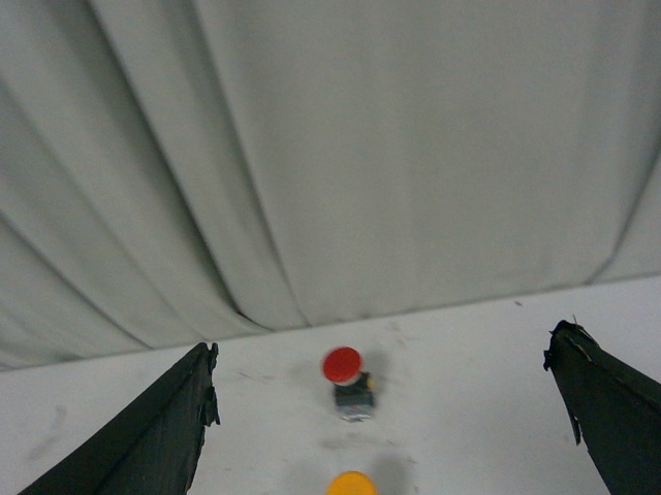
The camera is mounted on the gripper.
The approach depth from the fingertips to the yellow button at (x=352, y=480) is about 3.7 inches.
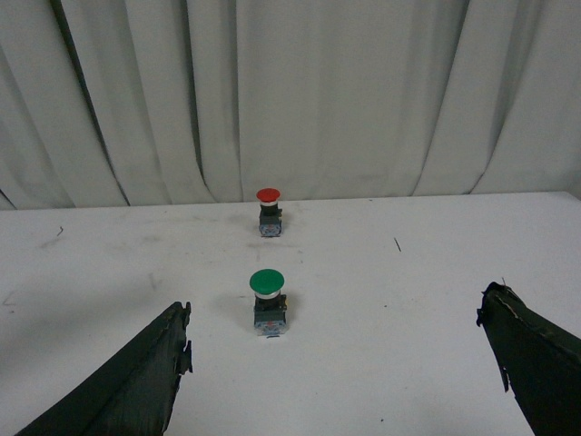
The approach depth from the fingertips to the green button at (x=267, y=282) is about 9.2 inches.
